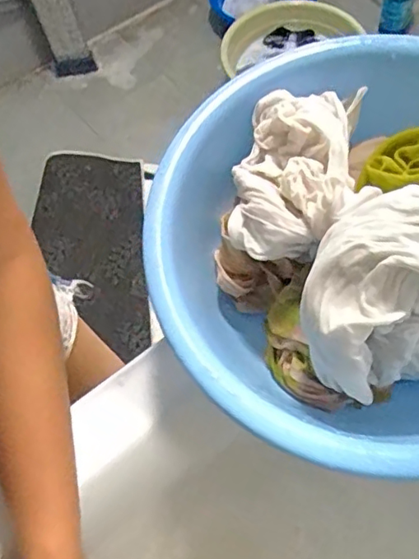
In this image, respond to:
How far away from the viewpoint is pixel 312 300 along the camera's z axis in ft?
1.162

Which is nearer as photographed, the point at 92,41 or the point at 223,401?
the point at 223,401

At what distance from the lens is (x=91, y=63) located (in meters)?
1.629

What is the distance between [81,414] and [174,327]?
11.8cm

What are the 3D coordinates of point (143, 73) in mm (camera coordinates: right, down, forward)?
(-188, -595, 1674)

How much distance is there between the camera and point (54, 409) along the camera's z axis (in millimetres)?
379

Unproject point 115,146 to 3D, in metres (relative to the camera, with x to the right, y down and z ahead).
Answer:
(-0.264, -0.375, 1.639)

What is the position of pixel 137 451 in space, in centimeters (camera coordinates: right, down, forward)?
(-5.9, 14.1, 45.6)

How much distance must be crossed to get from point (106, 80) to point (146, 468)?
4.605ft

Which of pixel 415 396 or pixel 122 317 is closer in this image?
pixel 415 396

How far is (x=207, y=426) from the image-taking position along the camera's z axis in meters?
0.465

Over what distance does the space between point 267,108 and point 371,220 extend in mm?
147

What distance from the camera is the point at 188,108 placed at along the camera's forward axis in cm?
167.4

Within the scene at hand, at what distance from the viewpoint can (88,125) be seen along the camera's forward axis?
162.3 cm

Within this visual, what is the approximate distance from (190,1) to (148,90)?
0.947 feet

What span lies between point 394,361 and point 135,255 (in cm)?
100.5

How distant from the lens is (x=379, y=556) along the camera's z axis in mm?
428

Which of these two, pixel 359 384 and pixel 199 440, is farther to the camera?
pixel 199 440

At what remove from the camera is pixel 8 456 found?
0.367m

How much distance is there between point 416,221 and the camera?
32.8cm

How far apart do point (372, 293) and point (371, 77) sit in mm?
232

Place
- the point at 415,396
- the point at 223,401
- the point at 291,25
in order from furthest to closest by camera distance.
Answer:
the point at 291,25 → the point at 415,396 → the point at 223,401

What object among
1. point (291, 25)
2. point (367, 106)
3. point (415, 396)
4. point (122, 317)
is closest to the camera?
point (415, 396)
